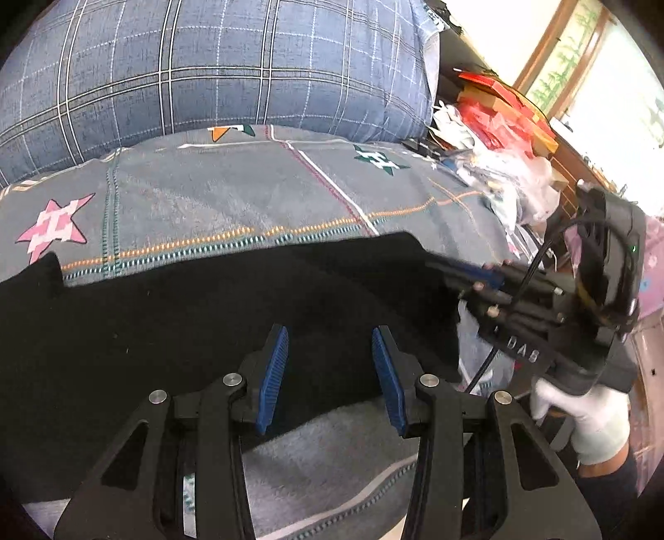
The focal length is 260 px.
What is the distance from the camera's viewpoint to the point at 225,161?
0.26 metres

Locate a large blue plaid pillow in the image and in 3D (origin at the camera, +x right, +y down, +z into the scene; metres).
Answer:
(216, 67), at (-0.160, -0.291, 0.250)

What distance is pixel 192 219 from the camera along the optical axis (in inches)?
7.13

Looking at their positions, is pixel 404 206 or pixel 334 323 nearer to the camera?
pixel 334 323

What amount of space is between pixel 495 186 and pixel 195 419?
63.8cm

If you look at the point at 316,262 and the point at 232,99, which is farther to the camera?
the point at 232,99

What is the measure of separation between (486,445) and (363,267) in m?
0.16

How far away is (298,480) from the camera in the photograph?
10.8 cm

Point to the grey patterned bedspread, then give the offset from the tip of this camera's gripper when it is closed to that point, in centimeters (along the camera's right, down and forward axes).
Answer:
(249,195), offset (-7.4, -10.5, 9.3)

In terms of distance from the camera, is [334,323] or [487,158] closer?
[334,323]

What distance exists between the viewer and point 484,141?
54.3 centimetres

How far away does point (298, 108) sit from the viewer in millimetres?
375

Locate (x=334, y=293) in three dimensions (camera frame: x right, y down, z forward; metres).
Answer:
(0.004, 0.016, 0.182)

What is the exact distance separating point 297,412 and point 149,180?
0.24m

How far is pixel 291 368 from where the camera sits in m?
0.14

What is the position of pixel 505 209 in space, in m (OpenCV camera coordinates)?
(0.393, -0.139, 0.458)

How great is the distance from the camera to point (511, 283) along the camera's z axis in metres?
0.17

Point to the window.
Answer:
(581, 62)

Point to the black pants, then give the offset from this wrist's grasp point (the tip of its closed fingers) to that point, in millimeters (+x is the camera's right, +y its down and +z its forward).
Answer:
(208, 324), offset (-71, -3, 7)

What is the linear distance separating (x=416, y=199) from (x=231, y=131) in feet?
0.94

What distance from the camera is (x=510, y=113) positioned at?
1.511 ft
